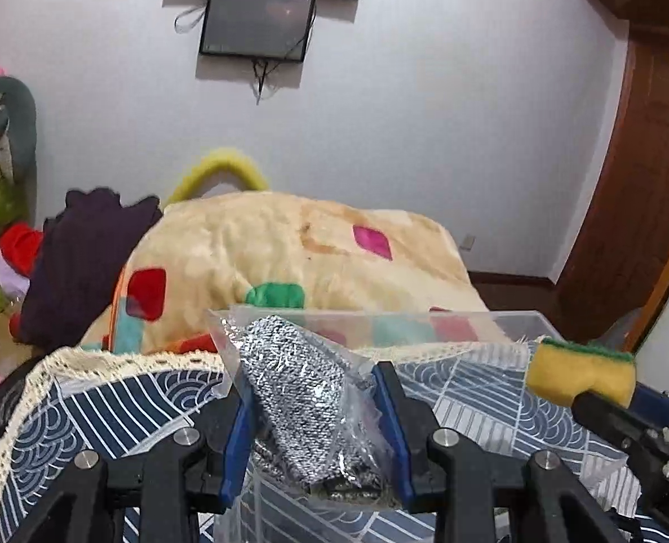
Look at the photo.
Depth-wise, the spot at column 198, row 22 exceeds the spot at column 172, row 341 by 51.2 cm.
The segment joining the spot at column 53, row 405 and the spot at column 528, row 325 has a length of 39.0 cm.
From the lens, the spot at column 582, row 216 is about 182.2 cm away.
From the viewpoint of this photo, the spot at column 528, row 325 is 26.8 cm away.
The spot at column 53, row 405 appears at a camera distance of 17.8 cm.
Seen from the camera, the spot at column 72, row 159 lies at a depth of 111.3 cm.
The estimated depth of the spot at column 129, row 31 from the camera is 92.5 cm.
